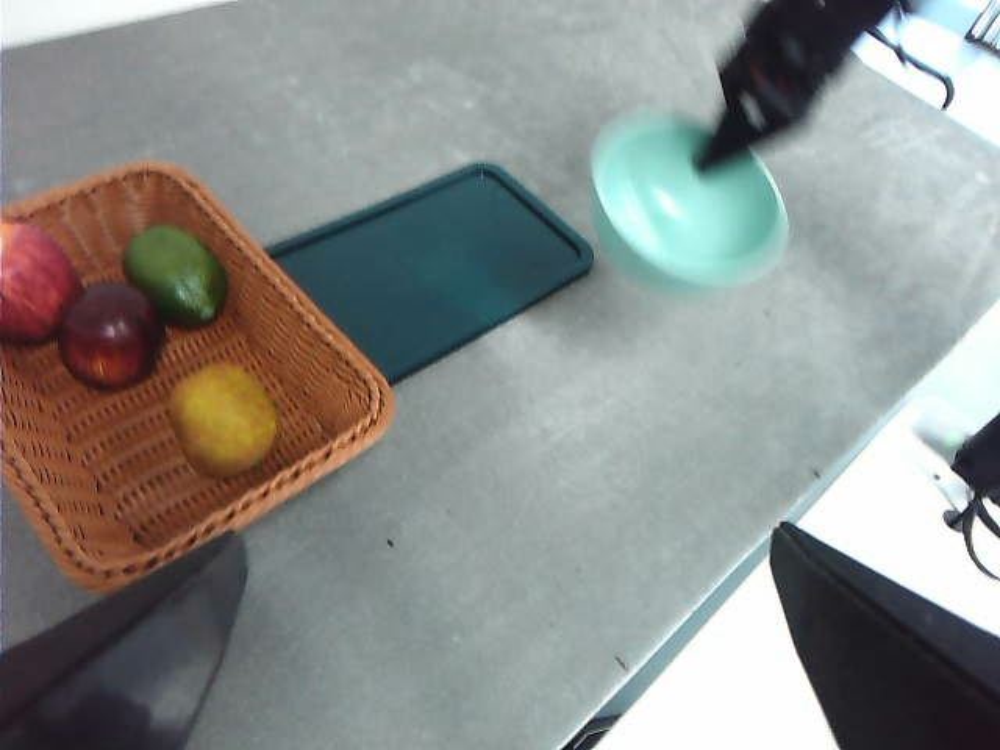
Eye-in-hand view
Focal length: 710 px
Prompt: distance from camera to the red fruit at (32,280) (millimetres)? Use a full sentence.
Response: The red fruit at (32,280) has a depth from the camera of 438mm.

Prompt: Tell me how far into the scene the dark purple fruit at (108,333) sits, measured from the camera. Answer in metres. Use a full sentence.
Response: The depth of the dark purple fruit at (108,333) is 0.433m.

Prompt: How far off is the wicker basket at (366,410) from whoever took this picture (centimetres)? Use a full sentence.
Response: The distance between the lens and the wicker basket at (366,410) is 43.9cm.

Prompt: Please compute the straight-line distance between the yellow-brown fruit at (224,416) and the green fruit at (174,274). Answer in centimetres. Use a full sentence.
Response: The direct distance between the yellow-brown fruit at (224,416) and the green fruit at (174,274) works out to 11.8cm.

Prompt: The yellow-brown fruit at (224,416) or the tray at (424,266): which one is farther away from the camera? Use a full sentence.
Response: Of the yellow-brown fruit at (224,416) and the tray at (424,266), the one with the larger depth is the tray.

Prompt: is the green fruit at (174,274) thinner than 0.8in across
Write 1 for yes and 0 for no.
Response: 0

